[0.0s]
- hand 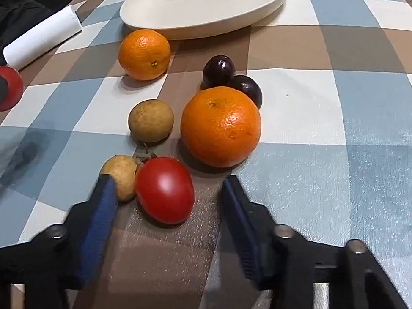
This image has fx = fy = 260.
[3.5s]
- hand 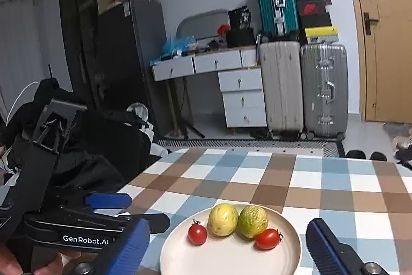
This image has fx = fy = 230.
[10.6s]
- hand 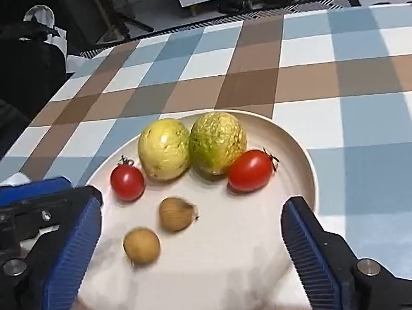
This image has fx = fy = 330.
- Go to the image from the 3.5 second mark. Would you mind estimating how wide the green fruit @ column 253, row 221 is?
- Approximately 4.5 cm.
